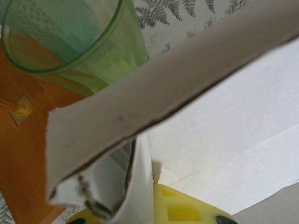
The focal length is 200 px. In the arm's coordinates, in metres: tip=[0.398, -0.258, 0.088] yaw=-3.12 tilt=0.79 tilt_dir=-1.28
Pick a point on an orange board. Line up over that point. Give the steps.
Orange board: pixel (12, 153)
Spot straight below the gripper: (170, 191)
Offset right in the picture ≈ -0.151 m
Offset up in the picture ≈ 0.034 m
Picture right, in the arm's axes = (cos(yaw), sin(yaw)) = (cos(-3.12), sin(-3.12)) = (-1.000, -0.022)
Picture up, in the arm's axes = (-sin(yaw), cos(yaw)) = (0.022, -1.000)
Move = offset right * picture right + offset up * picture up = -0.151 * (-1.000, -0.022) + 0.034 * (0.022, -1.000) = (0.152, -0.031) m
Target = tip + move = (0.398, -0.258) + (0.152, -0.031) = (0.550, -0.289) m
Length of the move = sqrt(0.152^2 + (-0.031)^2) = 0.155 m
Lined up already (within 0.02 m)? 0.155 >= 0.02, so no
